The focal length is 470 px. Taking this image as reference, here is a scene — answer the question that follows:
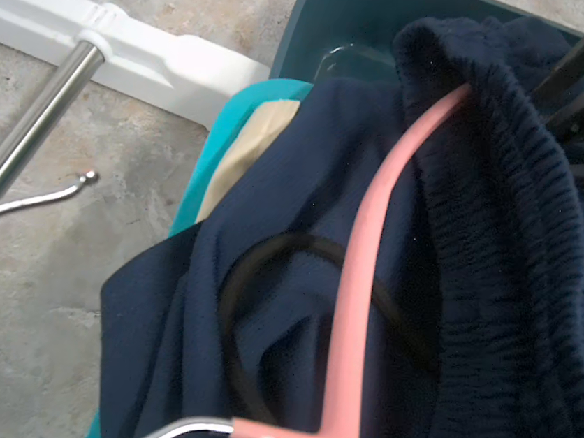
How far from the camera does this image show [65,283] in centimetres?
28.3

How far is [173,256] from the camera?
16.9 centimetres

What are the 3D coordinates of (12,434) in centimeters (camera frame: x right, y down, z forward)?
(-13.7, 10.1, 25.1)

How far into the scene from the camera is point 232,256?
16.2 cm

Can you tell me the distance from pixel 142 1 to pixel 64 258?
0.197 metres

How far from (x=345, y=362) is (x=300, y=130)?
108 millimetres

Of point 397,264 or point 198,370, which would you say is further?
point 397,264

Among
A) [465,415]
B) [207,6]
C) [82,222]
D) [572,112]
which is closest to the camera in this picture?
[465,415]

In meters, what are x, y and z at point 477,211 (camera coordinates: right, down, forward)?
(0.067, -0.002, 0.161)

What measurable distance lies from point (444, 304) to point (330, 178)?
6.3cm

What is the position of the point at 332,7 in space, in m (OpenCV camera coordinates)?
(0.030, -0.140, 0.333)

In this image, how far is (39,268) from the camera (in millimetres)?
286

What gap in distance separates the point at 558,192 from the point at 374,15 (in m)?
0.255

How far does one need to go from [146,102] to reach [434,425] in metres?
0.276

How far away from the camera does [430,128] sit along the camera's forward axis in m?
0.173

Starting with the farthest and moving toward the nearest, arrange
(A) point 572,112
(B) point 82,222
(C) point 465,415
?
(B) point 82,222, (A) point 572,112, (C) point 465,415

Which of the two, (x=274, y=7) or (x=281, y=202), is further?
(x=274, y=7)

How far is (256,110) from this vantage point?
21.5cm

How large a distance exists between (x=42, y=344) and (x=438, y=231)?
21.9cm

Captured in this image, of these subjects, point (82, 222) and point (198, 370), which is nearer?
point (198, 370)

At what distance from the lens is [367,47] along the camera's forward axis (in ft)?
1.198

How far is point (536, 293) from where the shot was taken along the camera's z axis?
0.128m

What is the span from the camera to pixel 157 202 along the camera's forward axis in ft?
1.011
